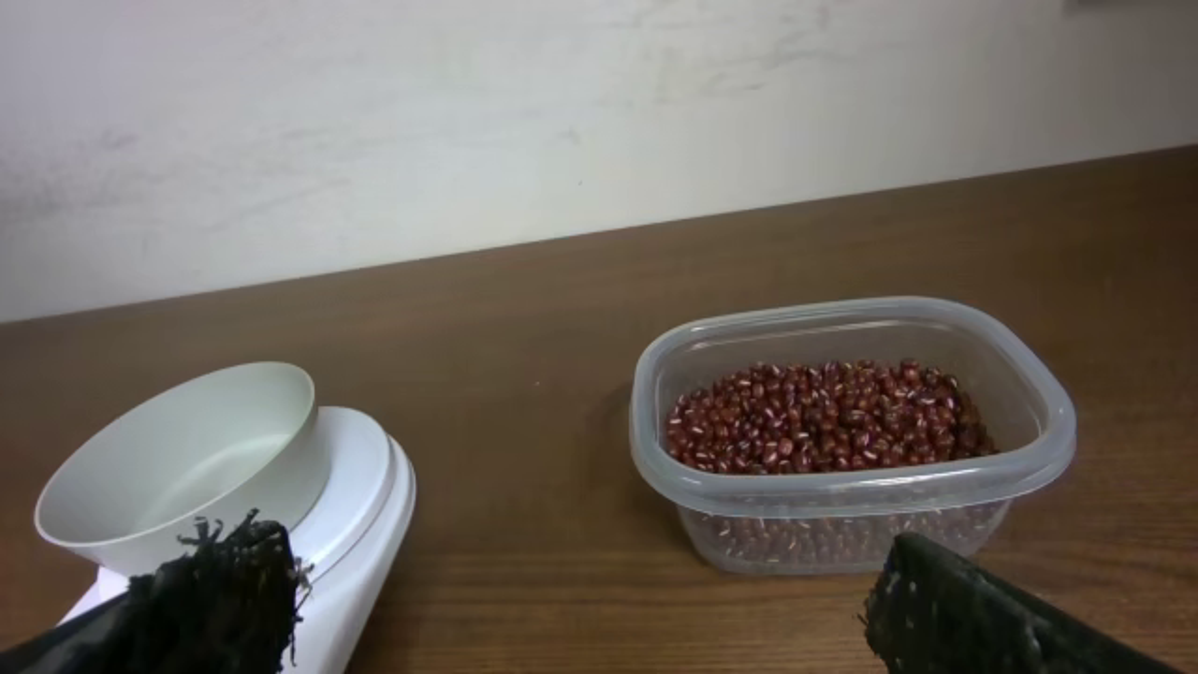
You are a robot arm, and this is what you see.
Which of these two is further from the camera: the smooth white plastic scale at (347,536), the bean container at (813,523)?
the smooth white plastic scale

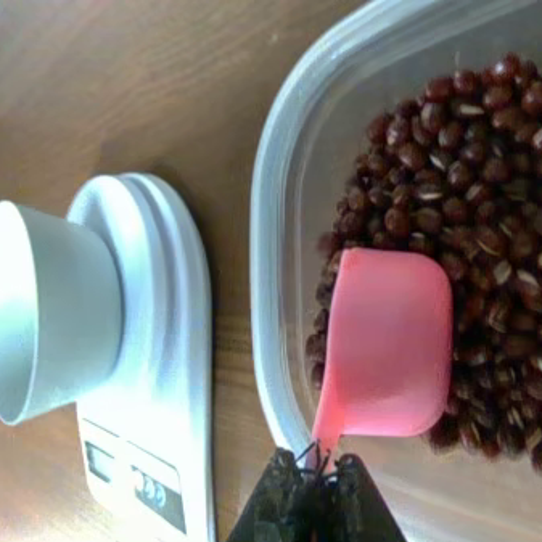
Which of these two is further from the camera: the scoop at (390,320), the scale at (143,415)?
the scale

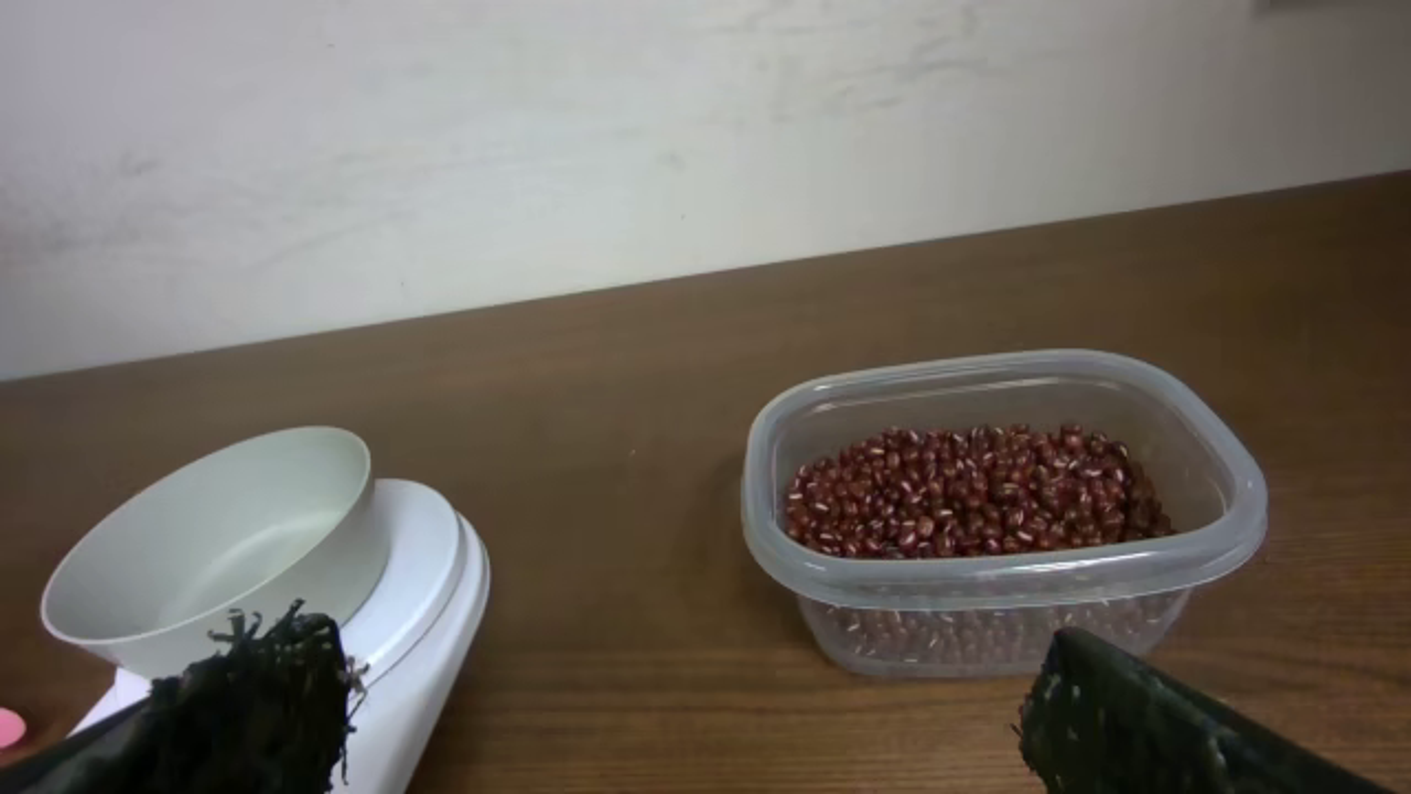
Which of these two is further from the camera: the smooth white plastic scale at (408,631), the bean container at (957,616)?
the smooth white plastic scale

